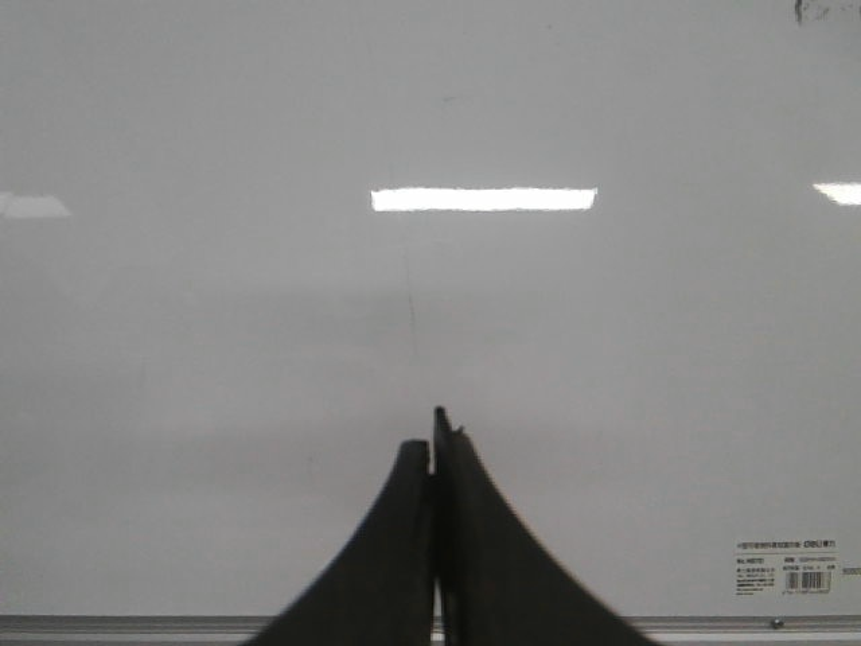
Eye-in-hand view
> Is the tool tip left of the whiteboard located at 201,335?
No
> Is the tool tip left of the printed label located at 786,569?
Yes
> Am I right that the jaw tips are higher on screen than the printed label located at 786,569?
Yes
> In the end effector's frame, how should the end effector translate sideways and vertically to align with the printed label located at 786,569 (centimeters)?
Right 17.6 cm, then down 16.9 cm
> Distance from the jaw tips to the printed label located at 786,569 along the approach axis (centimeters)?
17.0 cm
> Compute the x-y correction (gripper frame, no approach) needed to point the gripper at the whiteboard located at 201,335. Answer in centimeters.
Left 11.3 cm, then down 5.5 cm
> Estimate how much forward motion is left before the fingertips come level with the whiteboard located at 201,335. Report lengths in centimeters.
19.8 cm
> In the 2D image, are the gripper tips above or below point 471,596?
Above
